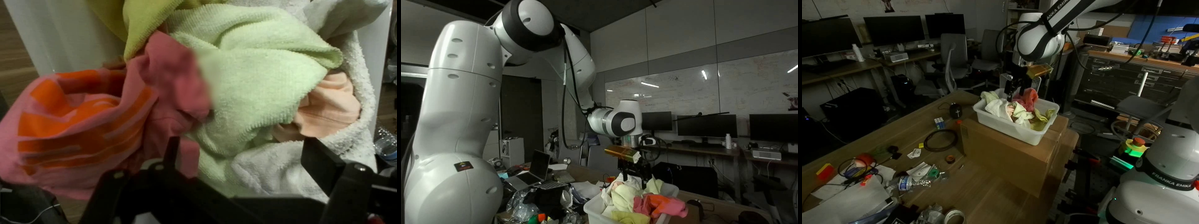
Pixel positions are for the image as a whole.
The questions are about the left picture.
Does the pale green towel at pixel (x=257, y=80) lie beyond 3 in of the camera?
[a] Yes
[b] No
[a] Yes
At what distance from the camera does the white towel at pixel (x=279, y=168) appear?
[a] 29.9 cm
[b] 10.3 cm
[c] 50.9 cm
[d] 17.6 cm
[d] 17.6 cm
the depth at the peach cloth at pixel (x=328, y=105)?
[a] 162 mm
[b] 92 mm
[a] 162 mm
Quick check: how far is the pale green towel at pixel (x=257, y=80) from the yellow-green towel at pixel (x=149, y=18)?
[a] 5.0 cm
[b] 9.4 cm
[b] 9.4 cm
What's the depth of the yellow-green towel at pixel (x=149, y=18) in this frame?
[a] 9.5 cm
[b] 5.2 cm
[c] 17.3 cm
[c] 17.3 cm
